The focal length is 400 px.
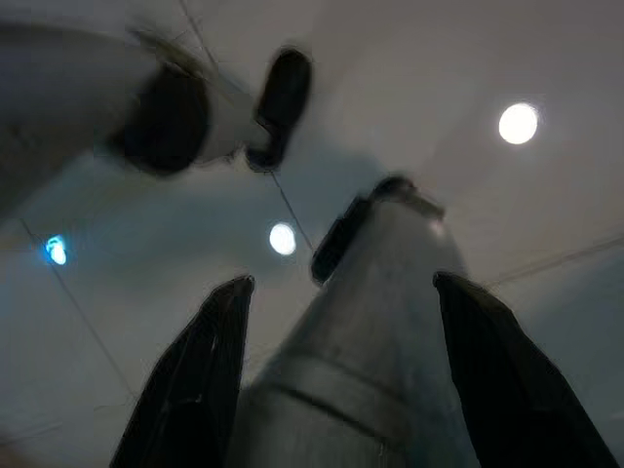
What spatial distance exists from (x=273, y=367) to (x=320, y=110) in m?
0.519

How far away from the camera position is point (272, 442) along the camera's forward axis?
91 millimetres

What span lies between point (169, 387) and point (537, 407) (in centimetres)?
6.6

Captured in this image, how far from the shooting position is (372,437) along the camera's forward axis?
95mm

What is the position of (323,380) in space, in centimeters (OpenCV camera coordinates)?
(0.3, 4.1, 10.6)

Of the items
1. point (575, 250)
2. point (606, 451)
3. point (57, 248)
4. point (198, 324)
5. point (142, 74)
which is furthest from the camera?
point (57, 248)

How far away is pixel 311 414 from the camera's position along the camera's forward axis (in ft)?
0.318

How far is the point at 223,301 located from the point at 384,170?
518 mm

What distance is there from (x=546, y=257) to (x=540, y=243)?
25 millimetres

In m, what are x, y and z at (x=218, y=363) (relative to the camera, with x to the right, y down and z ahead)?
(-0.019, 0.027, 0.079)

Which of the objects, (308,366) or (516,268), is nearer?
(308,366)

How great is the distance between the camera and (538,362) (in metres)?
0.076

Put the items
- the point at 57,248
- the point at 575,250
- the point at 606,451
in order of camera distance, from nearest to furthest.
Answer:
the point at 606,451, the point at 575,250, the point at 57,248

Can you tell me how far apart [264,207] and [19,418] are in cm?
81.2

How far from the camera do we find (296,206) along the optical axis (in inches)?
24.82

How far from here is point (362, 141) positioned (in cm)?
58.3

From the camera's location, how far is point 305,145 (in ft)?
1.970

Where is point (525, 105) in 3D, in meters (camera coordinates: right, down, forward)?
(0.287, -0.165, 0.528)

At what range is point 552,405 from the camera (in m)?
0.069

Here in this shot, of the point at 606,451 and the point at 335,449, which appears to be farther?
the point at 335,449

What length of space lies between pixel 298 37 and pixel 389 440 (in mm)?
581

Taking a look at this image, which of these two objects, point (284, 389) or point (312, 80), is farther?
point (312, 80)

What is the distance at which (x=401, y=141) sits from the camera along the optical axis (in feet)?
1.873
